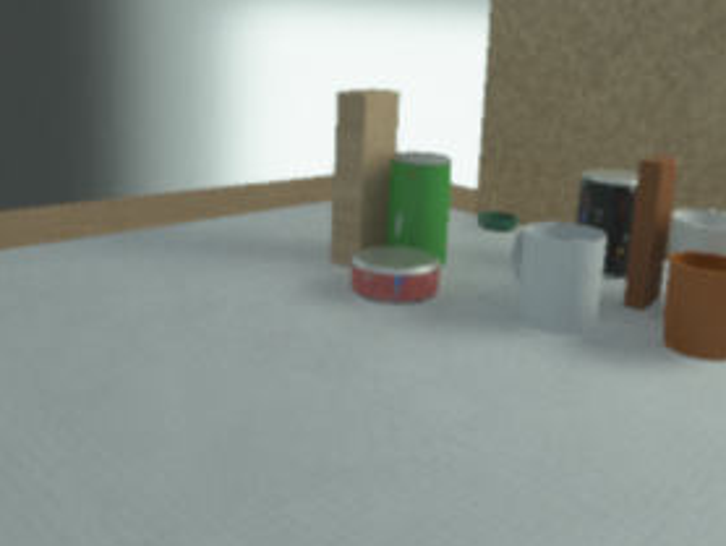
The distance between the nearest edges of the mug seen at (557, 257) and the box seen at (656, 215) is 0.052 metres.
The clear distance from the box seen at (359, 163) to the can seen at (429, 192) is 0.009 metres.
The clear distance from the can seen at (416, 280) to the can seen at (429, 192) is 0.022 metres.
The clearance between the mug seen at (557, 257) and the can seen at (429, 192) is 0.096 metres.
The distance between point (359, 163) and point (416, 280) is 0.152 metres.
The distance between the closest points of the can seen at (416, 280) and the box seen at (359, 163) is 0.034 metres.
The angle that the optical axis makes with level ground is 17°.
